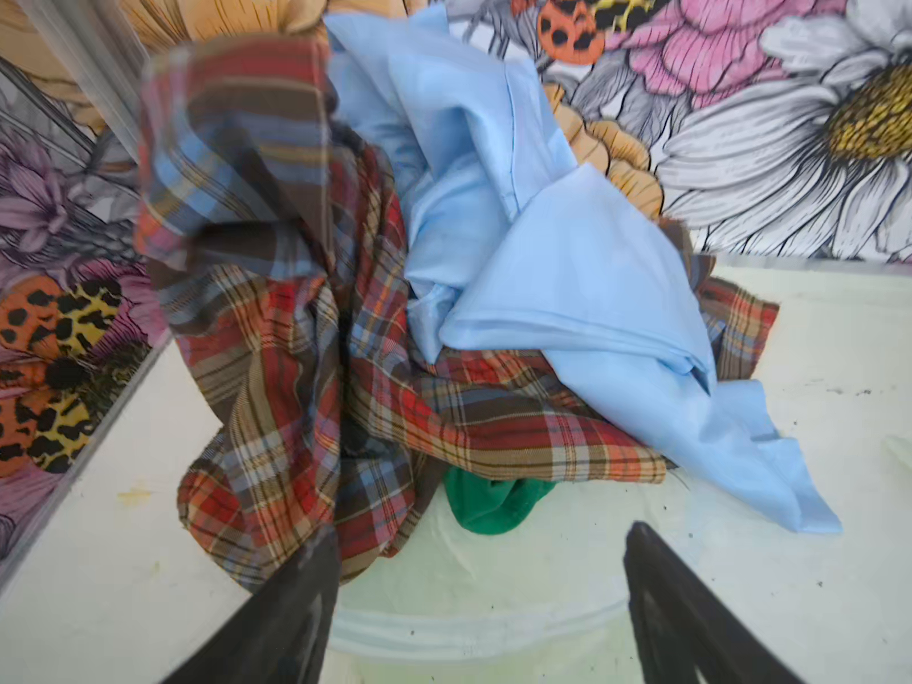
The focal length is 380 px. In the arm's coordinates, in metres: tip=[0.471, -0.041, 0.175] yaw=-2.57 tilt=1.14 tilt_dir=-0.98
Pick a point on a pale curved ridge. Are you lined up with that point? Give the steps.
Pale curved ridge: at (483, 627)
Spot straight below the gripper: (488, 613)
Offset right in the image ≈ -0.003 m
Offset up in the image ≈ -0.006 m
Image right, in the arm's axes = (cos(yaw), sin(yaw)) = (cos(-2.57), sin(-2.57)) = (-0.841, -0.541)
Image up, in the arm's axes = (-sin(yaw), cos(yaw)) = (0.541, -0.841)
Move = offset right * image right + offset up * image up = -0.003 * (-0.841, -0.541) + (-0.006) * (0.541, -0.841) = (-0.001, 0.007) m
Goal = tip + move = (0.471, -0.041) + (-0.001, 0.007) = (0.470, -0.034) m
Length of the move = sqrt((-0.001)^2 + 0.007^2) = 0.007 m
Lined up (within 0.02 m)? 0.007 < 0.02, so yes
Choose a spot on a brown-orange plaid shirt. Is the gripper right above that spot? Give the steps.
Brown-orange plaid shirt: at (305, 366)
Spot straight below the gripper: (488, 613)
Offset right in the image ≈ -0.101 m
Offset up in the image ≈ 0.102 m
Image right, in the arm's axes = (cos(yaw), sin(yaw)) = (cos(-2.57), sin(-2.57)) = (-0.841, -0.541)
Image up, in the arm's axes = (-sin(yaw), cos(yaw)) = (0.541, -0.841)
Move = offset right * image right + offset up * image up = -0.101 * (-0.841, -0.541) + 0.102 * (0.541, -0.841) = (0.140, -0.031) m
Goal = tip + move = (0.471, -0.041) + (0.140, -0.031) = (0.611, -0.072) m
Length of the move = sqrt(0.140^2 + (-0.031)^2) = 0.143 m
Lined up (within 0.02 m)? 0.143 >= 0.02, so no
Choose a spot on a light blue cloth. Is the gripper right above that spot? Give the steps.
Light blue cloth: at (547, 278)
Spot straight below the gripper: (488, 613)
Offset right in the image ≈ 0.033 m
Offset up in the image ≈ 0.121 m
Image right, in the arm's axes = (cos(yaw), sin(yaw)) = (cos(-2.57), sin(-2.57)) = (-0.841, -0.541)
Image up, in the arm's axes = (-sin(yaw), cos(yaw)) = (0.541, -0.841)
Move = offset right * image right + offset up * image up = 0.033 * (-0.841, -0.541) + 0.121 * (0.541, -0.841) = (0.038, -0.120) m
Goal = tip + move = (0.471, -0.041) + (0.038, -0.120) = (0.509, -0.161) m
Length of the move = sqrt(0.038^2 + (-0.120)^2) = 0.126 m
Lined up (within 0.02 m)? 0.126 >= 0.02, so no
